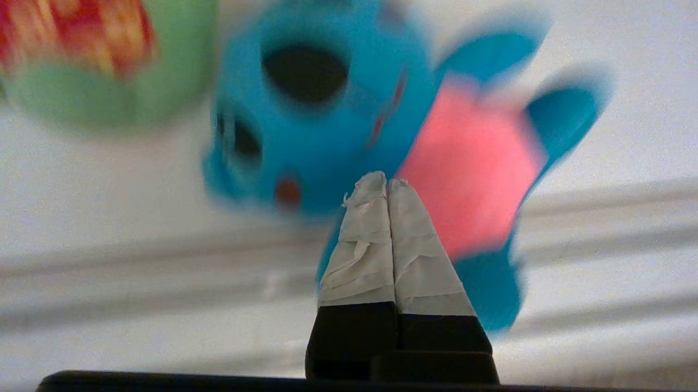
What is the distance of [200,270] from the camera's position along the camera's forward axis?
19.4 cm

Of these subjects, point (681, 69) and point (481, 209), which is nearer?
point (481, 209)

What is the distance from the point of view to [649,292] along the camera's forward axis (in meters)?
0.211

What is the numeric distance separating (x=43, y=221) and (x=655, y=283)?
1.164ft

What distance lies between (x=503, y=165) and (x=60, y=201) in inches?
9.23

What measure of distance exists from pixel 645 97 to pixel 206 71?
10.57 inches

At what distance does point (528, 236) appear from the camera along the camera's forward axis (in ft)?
0.694

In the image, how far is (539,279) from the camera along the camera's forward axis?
0.679 feet

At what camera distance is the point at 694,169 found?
22.5 centimetres

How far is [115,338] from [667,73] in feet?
1.201

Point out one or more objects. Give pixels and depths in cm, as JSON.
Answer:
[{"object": "pink belly", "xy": [473, 171], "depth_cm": 16.4}]

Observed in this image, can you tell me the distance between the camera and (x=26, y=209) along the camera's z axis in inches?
7.59

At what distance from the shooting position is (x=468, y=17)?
0.717 ft

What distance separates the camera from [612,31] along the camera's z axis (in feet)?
0.746

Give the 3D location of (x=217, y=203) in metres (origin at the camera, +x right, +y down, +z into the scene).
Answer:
(-0.074, 0.002, 0.201)

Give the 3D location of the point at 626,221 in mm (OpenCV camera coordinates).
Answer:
(174, 14, 219)
